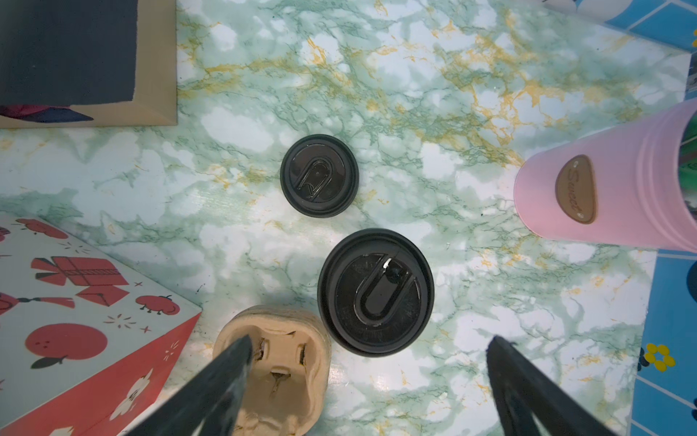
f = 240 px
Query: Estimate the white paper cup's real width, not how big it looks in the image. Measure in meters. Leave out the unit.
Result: 0.085
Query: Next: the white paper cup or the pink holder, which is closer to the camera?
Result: white paper cup
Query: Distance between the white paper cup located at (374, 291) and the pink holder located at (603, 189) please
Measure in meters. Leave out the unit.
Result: 0.204
